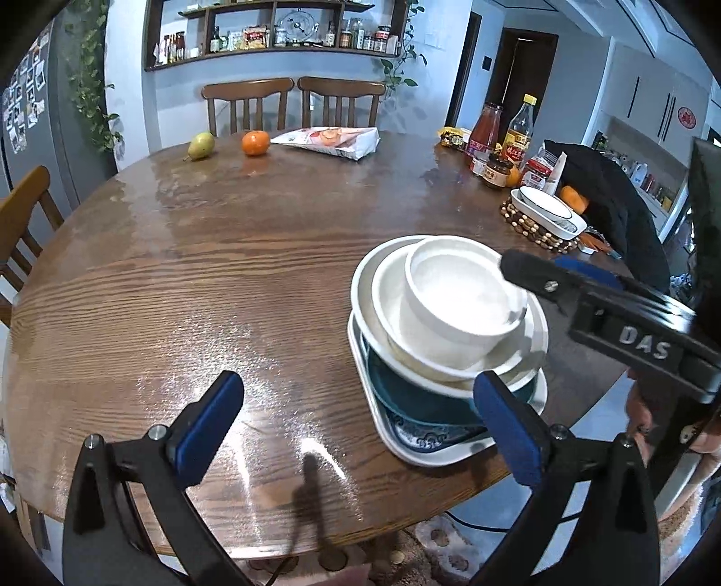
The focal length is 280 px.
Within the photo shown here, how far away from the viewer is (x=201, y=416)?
2.92 inches

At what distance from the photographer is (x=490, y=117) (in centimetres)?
52.1

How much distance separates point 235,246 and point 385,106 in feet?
5.01

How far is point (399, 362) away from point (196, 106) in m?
1.63

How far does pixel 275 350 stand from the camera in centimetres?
20.7

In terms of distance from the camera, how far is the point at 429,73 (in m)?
1.22

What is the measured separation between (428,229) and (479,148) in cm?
39.7

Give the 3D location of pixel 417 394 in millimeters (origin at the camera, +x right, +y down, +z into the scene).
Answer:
(34, 62, 160)

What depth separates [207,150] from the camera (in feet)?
1.52

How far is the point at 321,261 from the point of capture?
0.940ft

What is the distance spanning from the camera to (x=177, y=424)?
2.67 inches

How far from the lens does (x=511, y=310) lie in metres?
0.16

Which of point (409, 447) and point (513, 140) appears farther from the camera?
point (513, 140)

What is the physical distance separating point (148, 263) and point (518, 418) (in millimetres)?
356

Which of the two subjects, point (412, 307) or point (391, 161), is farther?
point (391, 161)

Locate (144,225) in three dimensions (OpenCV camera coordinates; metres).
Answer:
(-0.315, -0.098, 0.298)

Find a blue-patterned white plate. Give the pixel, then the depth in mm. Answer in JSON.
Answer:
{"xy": [432, 446], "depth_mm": 161}

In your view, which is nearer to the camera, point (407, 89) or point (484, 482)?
point (484, 482)
